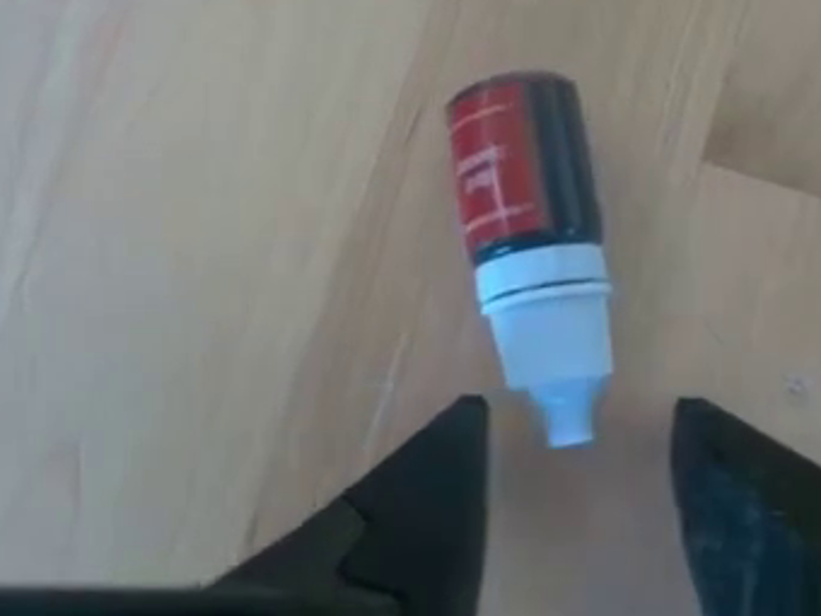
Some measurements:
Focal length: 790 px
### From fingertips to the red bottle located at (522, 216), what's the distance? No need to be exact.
Roughly 0.03 metres.

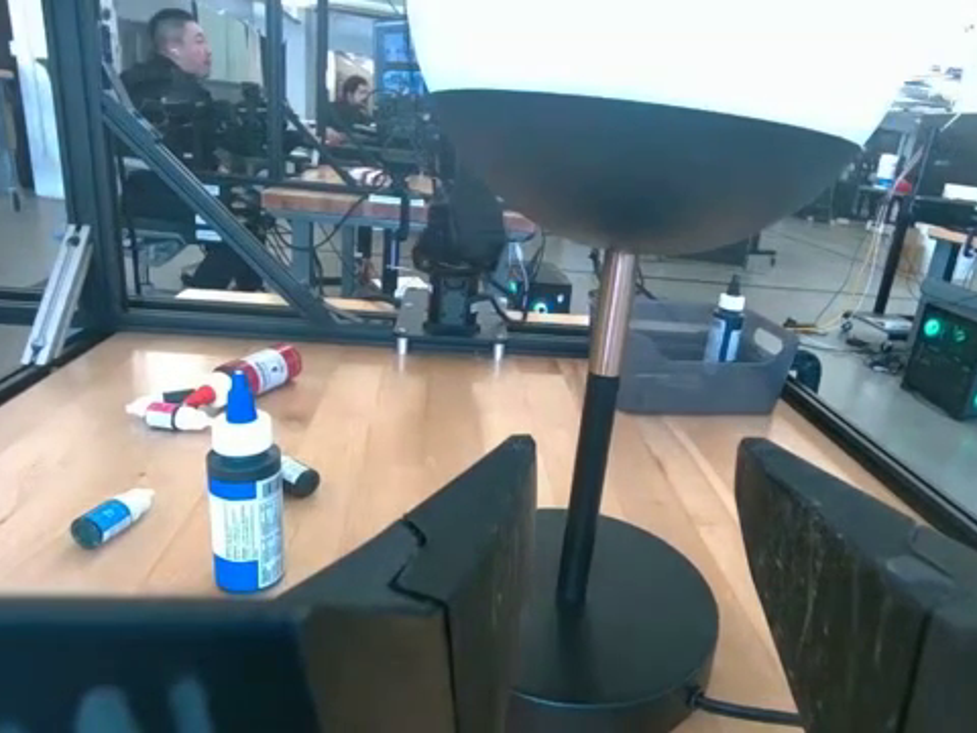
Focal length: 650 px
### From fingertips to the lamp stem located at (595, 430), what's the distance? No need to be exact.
Roughly 0.20 metres.

